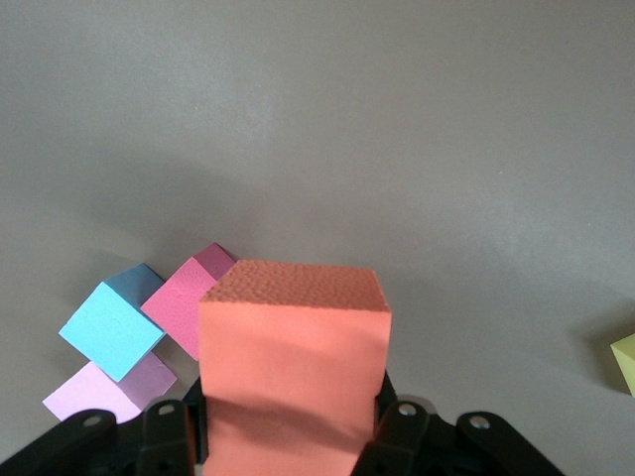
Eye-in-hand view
Q1. Which of these is closer to the viewer: the spot at pixel <386, 113> or the spot at pixel <94, 440>?
A1. spot at pixel <94, 440>

Q2. please estimate depth for the spot at pixel <93, 452>
(Unit: cm)
A2. 10.0

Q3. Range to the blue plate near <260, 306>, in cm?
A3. Not in this picture.

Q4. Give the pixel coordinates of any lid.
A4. Lid not visible.

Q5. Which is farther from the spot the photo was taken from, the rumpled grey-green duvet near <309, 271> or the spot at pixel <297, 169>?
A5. Not found.

Q6. Where in the image can you see an orange block?
A6. <293, 347>

